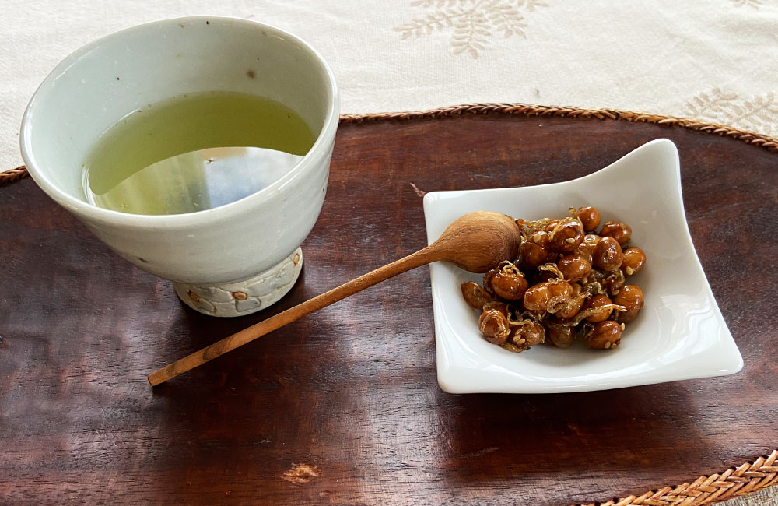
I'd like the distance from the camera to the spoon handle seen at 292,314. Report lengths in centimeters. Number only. 31.3
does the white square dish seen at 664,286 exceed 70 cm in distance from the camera No
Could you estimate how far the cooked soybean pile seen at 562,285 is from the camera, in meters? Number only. 0.307
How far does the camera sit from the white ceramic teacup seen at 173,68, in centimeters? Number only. 33.4
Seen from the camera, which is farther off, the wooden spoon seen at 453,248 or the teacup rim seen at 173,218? wooden spoon
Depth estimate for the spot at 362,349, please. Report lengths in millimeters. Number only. 320
